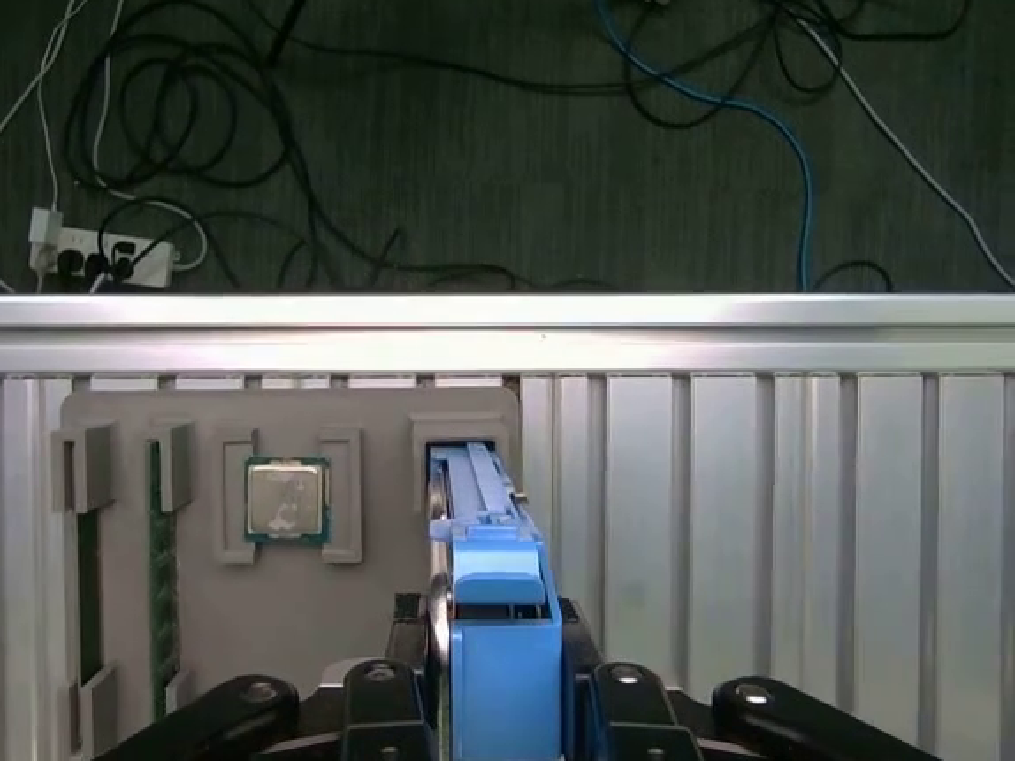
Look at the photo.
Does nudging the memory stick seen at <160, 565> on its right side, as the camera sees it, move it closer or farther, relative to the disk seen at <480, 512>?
Farther.
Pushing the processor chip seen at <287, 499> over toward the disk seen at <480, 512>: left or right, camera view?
Right.
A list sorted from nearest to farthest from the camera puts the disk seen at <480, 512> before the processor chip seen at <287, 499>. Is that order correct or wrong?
Correct.
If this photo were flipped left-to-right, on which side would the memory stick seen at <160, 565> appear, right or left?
Right.
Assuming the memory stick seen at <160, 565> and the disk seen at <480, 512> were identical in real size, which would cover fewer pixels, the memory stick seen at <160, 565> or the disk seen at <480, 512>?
The memory stick.
